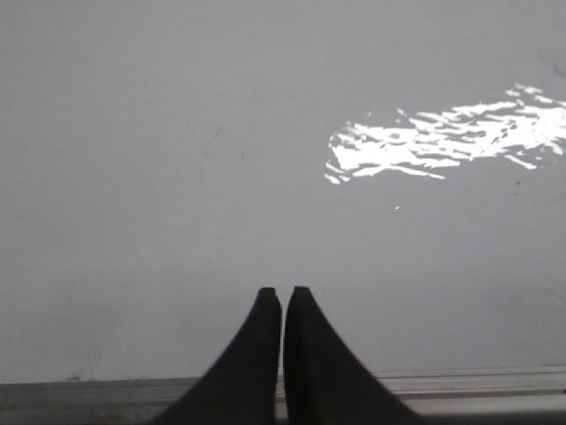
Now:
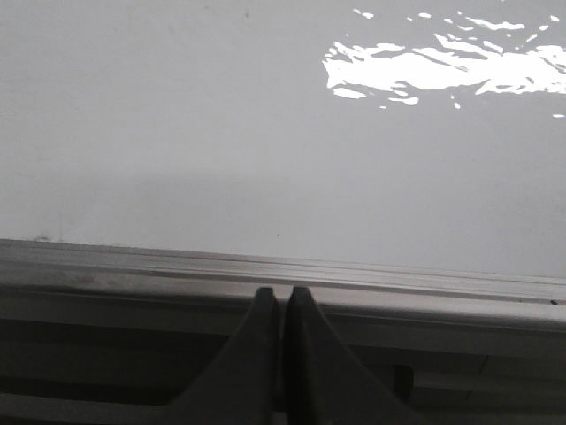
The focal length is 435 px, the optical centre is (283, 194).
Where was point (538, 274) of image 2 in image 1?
[545, 364]
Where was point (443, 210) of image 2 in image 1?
[443, 309]
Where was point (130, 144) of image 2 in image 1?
[150, 279]
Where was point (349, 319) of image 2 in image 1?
out of view
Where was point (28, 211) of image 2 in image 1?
[61, 353]
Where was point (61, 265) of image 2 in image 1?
[92, 404]
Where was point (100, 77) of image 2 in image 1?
[121, 222]
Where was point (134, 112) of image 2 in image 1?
[152, 249]
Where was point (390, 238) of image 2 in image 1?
[398, 343]
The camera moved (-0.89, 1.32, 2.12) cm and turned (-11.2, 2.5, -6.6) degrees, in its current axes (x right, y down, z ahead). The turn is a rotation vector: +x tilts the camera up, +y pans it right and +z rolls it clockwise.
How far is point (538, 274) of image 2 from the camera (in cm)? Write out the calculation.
Same point in image 1: (545, 364)
Lens distortion: small
Corrected for the turn = (545, 364) rotated by (11.2, -2.5, 6.6) degrees = (491, 294)
Shift in x = 491 - 538 = -47 px
Pixels from centre = 491 - 283 = 208 px
Depth = (focal length * move right - pixels from centre * move ahead) / shift = (435 * (-0.89) - 208 * 2.12) / (-47) = (-387.15 - 440.96) / (-47) = -828.11 / (-47) = 17.6 cm
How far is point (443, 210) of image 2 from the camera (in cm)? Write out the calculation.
Same point in image 1: (443, 309)
Lens distortion: small
Corrected for the turn = (443, 309) rotated by (11.2, -2.5, 6.6) degrees = (408, 236)
Shift in x = 408 - 443 = -35 px
Pixels from centre = 408 - 283 = 125 px
Depth = (focal length * move right - pixels from centre * move ahead) / shift = (435 * (-0.89) - 125 * 2.12) / (-35) = (-387.15 - 265) / (-35) = -652.15 / (-35) = 18.6 cm
